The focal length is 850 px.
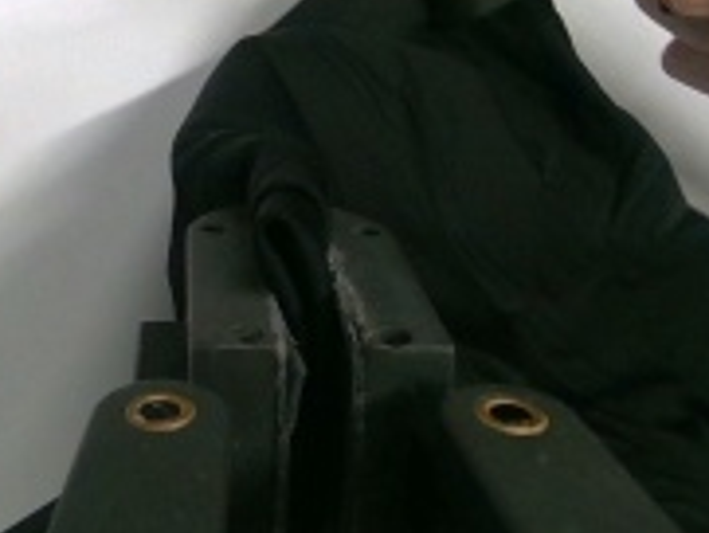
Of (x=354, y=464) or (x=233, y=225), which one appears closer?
(x=354, y=464)

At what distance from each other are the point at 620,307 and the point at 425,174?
0.210ft

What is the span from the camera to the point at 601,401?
0.708ft

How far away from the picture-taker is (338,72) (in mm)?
212

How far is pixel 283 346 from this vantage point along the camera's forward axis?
85 millimetres

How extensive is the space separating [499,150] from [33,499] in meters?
0.161

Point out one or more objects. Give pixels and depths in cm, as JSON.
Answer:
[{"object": "cloth", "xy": [554, 225], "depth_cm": 24.2}]

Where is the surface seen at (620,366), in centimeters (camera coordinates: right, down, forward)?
(6.4, 2.4, 22.6)

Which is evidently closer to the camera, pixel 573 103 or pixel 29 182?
pixel 29 182

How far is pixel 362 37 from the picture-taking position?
22.5cm

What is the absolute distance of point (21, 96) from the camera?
165 mm

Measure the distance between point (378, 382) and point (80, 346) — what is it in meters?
0.079

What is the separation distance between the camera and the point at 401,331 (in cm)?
8.6

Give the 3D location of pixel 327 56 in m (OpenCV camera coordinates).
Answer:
(-0.007, -0.052, 0.212)

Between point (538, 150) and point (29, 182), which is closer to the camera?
point (29, 182)

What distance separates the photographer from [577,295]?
0.766 ft

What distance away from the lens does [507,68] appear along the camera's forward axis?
0.257 m
